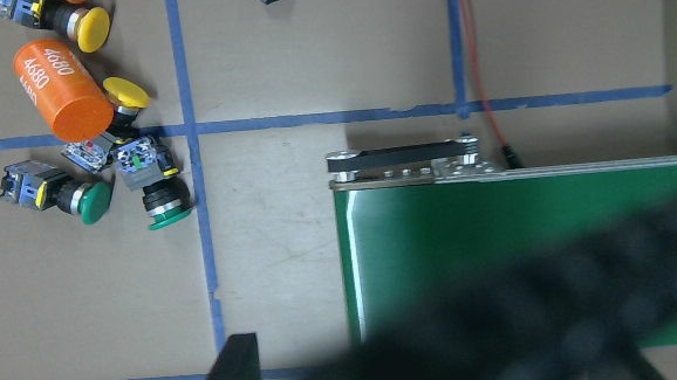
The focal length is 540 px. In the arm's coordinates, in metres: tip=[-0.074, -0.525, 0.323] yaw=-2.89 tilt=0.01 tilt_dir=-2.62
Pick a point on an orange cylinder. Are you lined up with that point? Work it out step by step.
Orange cylinder: pixel (76, 110)
Where the gripper would land: (413, 306)
Error right in the image ≈ -0.238 m
Error up in the image ≈ 0.064 m
Image right, in the arm's axes = (cos(yaw), sin(yaw)) = (cos(-2.89), sin(-2.89)) = (-0.969, -0.249)
Image up, in the arm's axes = (-sin(yaw), cos(yaw)) = (0.249, -0.969)
Move = error right × image right + error up × image up = -0.238 × (-0.969, -0.249) + 0.064 × (0.249, -0.969) = (0.247, -0.003) m
Target = tip + move = (-0.074, -0.525) + (0.247, -0.003) = (0.173, -0.528) m
Length of the move = √(0.247² + (-0.003)²) = 0.247 m
Lined up (within 0.02 m)? 0.247 ≥ 0.02, so no
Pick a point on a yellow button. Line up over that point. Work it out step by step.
Yellow button: pixel (131, 96)
Where the gripper would land: (413, 306)
Error right in the image ≈ -0.213 m
Error up in the image ≈ 0.073 m
Image right, in the arm's axes = (cos(yaw), sin(yaw)) = (cos(-2.89), sin(-2.89)) = (-0.969, -0.249)
Image up, in the arm's axes = (-sin(yaw), cos(yaw)) = (0.249, -0.969)
Move = error right × image right + error up × image up = -0.213 × (-0.969, -0.249) + 0.073 × (0.249, -0.969) = (0.225, -0.018) m
Target = tip + move = (-0.074, -0.525) + (0.225, -0.018) = (0.151, -0.543) m
Length of the move = √(0.225² + (-0.018)²) = 0.226 m
Lined up before the move (within 0.02 m)? 0.226 ≥ 0.02, so no
